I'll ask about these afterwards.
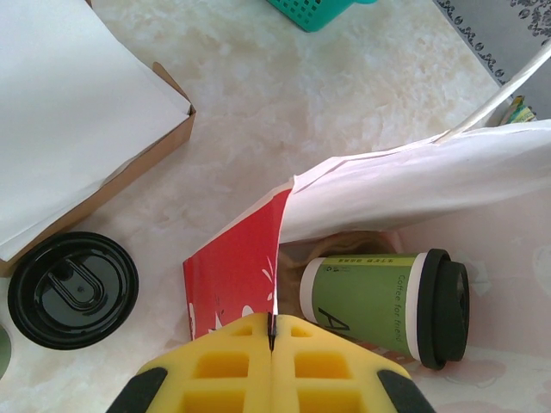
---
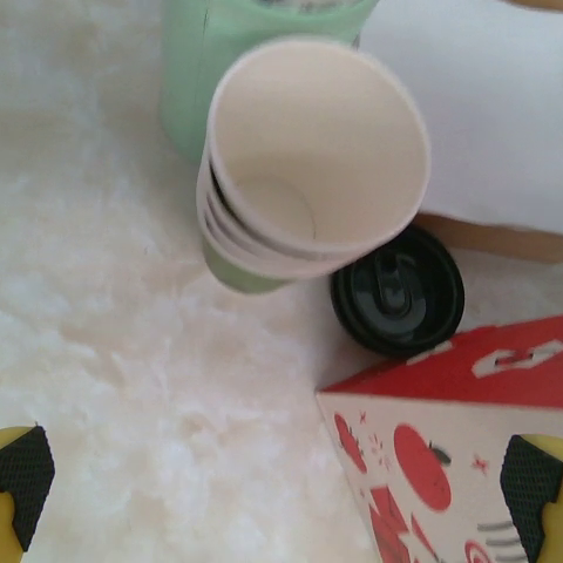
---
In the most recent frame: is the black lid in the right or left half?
right
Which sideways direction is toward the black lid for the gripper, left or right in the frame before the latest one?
left
